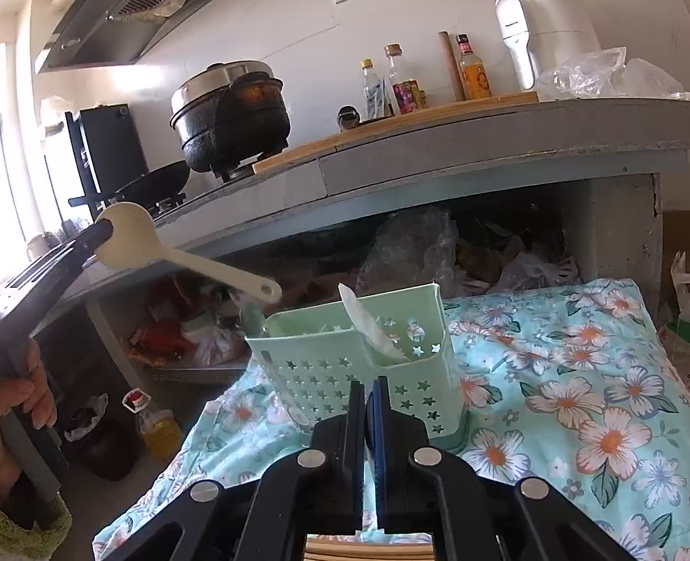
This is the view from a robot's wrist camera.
(1) please estimate depth for the spot at pixel <424, 268>
(Unit: centimeters) Answer in JSON.
Solution: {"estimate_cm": 67.8}
(2) please estimate depth for the spot at pixel <330, 502>
(Unit: centimeters) Answer in JSON.
Solution: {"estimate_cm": 6.6}
(3) please estimate depth for the spot at pixel <401, 402>
(Unit: centimeters) Answer in JSON.
Solution: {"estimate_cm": 26.3}
(4) please estimate depth for the spot at pixel <406, 274>
(Unit: centimeters) Answer in JSON.
Solution: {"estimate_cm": 68.8}
(5) please estimate depth for the spot at pixel <470, 225>
(Unit: centimeters) Answer in JSON.
Solution: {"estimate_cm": 78.8}
(6) please estimate depth for the spot at pixel <149, 308>
(Unit: centimeters) Answer in JSON.
Solution: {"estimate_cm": 113.1}
(7) Give me the range from the camera to the spot at pixel <557, 313>. (Unit: centimeters) Answer in JSON.
Solution: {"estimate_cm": 40.9}
